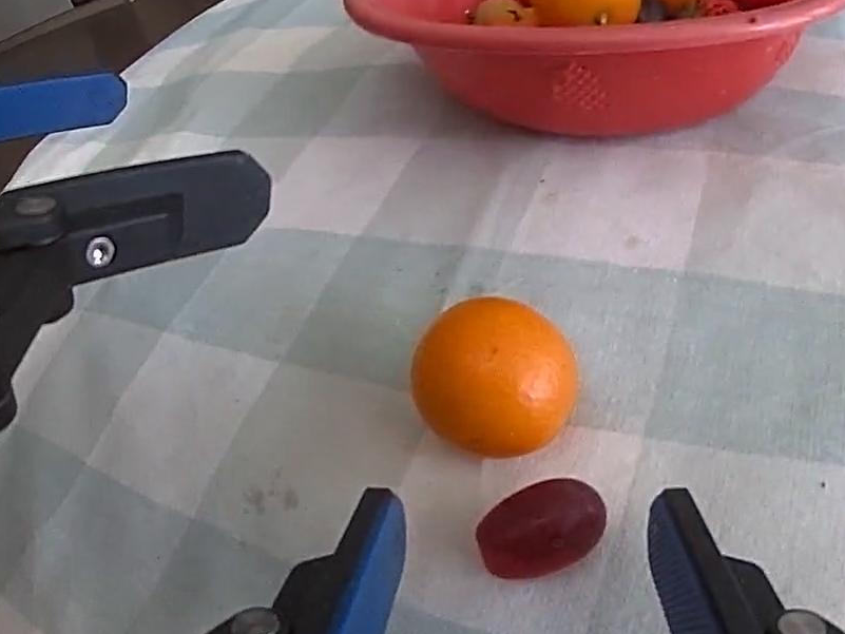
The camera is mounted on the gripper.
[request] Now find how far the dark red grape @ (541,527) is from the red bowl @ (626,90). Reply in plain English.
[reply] The distance is about 13.0 centimeters.
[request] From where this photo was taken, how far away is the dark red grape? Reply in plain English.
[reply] Maybe 12.6 centimeters.
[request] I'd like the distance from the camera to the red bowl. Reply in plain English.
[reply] Somewhere near 18.4 centimeters.
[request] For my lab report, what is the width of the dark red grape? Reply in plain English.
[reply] 1.9 centimeters
